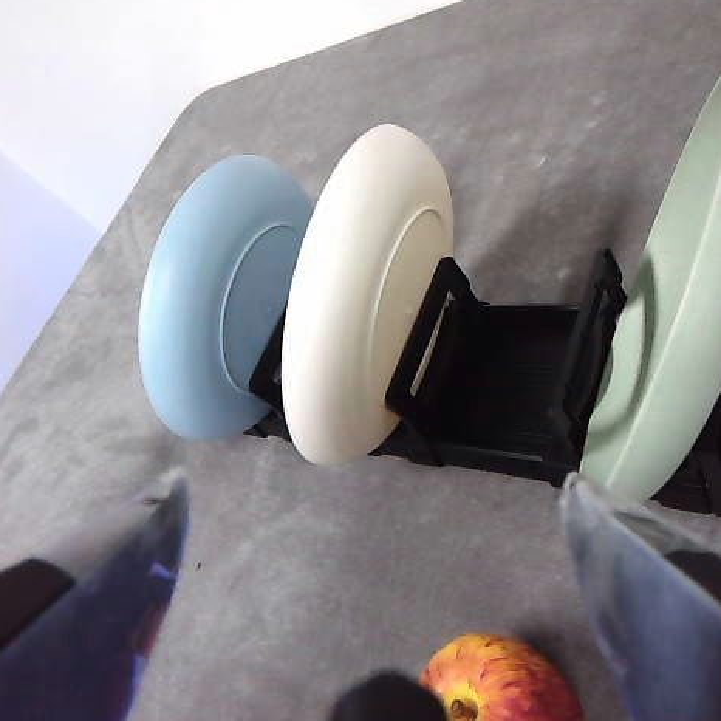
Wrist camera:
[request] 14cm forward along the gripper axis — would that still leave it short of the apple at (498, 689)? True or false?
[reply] false
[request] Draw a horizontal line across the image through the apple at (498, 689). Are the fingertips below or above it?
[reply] above
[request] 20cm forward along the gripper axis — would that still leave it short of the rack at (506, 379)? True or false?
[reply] true
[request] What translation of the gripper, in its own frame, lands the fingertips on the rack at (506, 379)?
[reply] 8.2cm to the right, then 10.0cm down, then 29.3cm forward
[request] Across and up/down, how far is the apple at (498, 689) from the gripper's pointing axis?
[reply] 5.0cm to the right, then 15.8cm down
